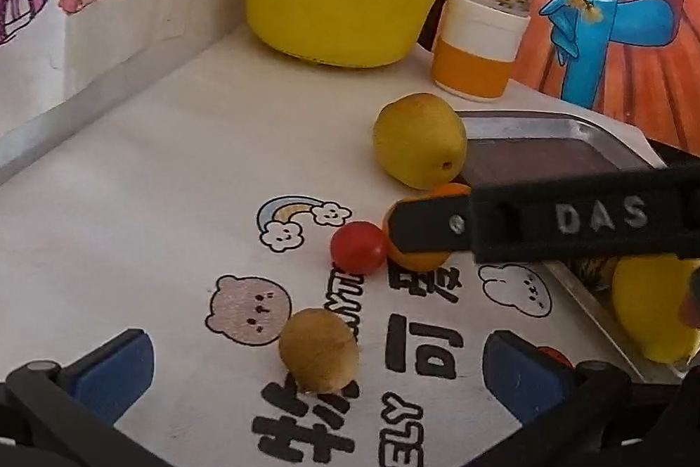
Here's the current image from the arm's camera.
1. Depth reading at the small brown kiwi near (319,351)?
about 15.9 centimeters
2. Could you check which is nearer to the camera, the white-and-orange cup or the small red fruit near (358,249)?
the small red fruit
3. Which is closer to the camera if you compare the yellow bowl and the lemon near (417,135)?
the lemon
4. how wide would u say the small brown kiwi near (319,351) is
about 2.4 centimeters
